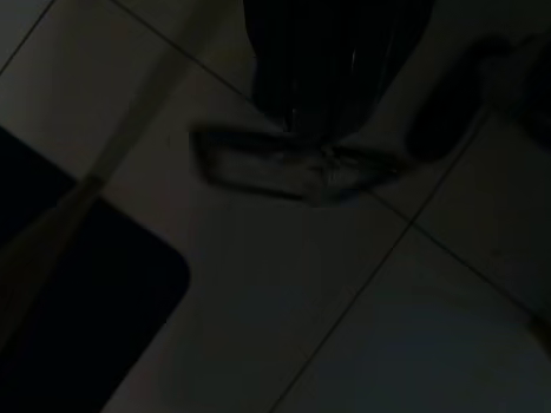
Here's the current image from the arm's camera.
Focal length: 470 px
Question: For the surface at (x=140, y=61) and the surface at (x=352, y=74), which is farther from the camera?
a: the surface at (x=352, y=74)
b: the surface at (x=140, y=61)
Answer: b

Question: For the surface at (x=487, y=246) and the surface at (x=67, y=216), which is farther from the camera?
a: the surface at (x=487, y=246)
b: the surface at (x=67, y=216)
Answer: a

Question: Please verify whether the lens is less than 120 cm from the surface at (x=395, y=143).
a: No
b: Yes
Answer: b

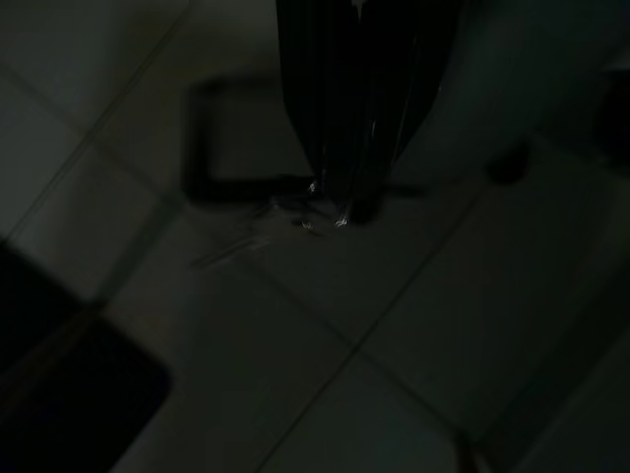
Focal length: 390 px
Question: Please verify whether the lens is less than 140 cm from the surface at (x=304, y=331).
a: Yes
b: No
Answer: a

